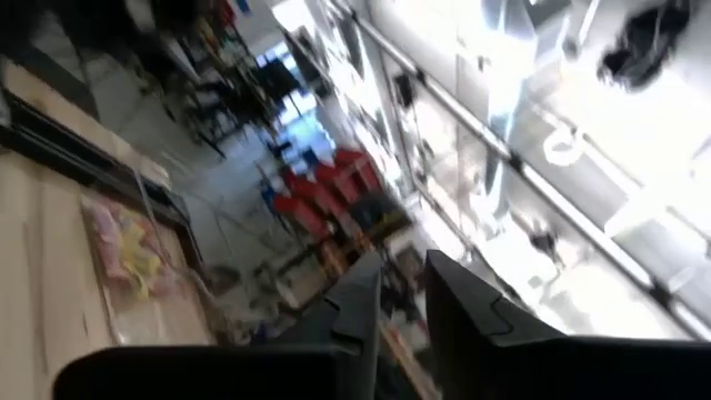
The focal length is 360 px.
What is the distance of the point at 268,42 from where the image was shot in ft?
15.384

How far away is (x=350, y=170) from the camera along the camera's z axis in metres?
3.932

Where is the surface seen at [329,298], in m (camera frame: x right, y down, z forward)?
(-0.006, 0.020, 0.074)

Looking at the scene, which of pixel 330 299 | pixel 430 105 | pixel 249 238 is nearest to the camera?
pixel 330 299

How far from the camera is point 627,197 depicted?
2690 mm

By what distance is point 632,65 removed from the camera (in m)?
2.152

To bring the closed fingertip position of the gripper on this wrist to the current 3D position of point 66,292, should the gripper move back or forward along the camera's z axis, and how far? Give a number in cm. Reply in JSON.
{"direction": "forward", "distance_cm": 22.3}

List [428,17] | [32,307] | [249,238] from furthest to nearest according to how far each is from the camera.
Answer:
[249,238] > [428,17] > [32,307]

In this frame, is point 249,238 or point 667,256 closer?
point 667,256

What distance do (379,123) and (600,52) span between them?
2.935m

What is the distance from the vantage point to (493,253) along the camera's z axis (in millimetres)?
4047

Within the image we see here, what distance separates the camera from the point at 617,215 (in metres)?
2.686

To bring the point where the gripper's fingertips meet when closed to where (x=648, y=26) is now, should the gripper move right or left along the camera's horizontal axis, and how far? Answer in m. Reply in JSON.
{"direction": "right", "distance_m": 1.598}

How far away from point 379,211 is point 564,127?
1664 millimetres

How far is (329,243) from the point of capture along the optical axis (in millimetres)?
3565

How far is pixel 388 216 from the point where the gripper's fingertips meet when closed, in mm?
3060

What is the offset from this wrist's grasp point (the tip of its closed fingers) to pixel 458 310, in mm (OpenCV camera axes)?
(9, 3, -37)

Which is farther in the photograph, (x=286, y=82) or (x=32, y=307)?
(x=286, y=82)

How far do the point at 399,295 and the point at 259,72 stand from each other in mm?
3093

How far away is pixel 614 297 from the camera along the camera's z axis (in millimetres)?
3377

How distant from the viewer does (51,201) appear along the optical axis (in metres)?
0.388

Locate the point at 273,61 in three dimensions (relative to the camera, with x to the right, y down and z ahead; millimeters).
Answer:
(-1038, -1713, 4400)

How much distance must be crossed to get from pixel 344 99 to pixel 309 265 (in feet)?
8.387

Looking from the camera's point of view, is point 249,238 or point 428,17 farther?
point 249,238

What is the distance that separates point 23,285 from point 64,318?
0.042 metres

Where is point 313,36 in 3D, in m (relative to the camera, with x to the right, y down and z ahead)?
(-0.628, -2.315, 5.028)

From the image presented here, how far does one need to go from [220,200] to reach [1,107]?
11.931ft
